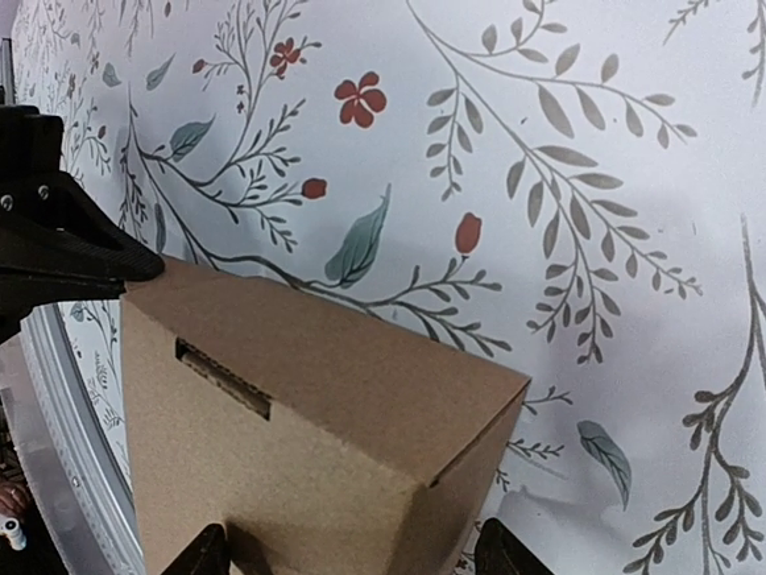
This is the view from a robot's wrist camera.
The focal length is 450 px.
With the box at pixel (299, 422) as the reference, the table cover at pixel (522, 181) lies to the right in the picture.
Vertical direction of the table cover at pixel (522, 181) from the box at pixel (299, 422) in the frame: up
